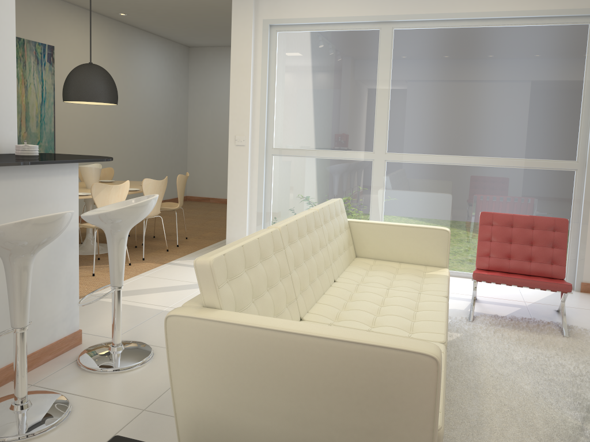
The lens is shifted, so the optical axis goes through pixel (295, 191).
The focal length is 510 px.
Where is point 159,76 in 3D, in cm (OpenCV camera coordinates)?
(-253, -215, 956)

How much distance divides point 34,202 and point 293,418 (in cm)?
200

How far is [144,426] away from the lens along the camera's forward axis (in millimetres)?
2422

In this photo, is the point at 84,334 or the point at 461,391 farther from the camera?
the point at 84,334

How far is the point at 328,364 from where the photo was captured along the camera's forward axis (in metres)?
1.68

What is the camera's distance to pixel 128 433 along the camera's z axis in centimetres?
236

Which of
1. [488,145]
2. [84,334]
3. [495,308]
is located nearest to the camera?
[84,334]

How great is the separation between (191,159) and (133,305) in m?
6.86

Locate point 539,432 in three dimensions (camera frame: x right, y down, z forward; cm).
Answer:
(119, 118, 248)

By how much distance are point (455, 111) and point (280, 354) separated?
416cm

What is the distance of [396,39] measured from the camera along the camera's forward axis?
5.38 metres

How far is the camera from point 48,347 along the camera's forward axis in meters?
3.05

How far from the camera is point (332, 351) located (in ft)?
5.49

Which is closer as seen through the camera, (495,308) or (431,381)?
(431,381)

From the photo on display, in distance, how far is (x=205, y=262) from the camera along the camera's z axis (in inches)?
75.2

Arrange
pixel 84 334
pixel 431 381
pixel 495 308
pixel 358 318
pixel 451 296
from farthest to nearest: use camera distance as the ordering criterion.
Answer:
pixel 451 296 > pixel 495 308 > pixel 84 334 > pixel 358 318 > pixel 431 381

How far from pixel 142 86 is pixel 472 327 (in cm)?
718

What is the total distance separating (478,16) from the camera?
199 inches

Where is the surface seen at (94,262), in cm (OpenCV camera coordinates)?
(-194, 69, 493)

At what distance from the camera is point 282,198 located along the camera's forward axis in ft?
19.4

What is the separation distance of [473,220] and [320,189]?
1.67 m

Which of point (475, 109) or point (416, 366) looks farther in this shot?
point (475, 109)

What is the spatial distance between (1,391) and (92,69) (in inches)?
154
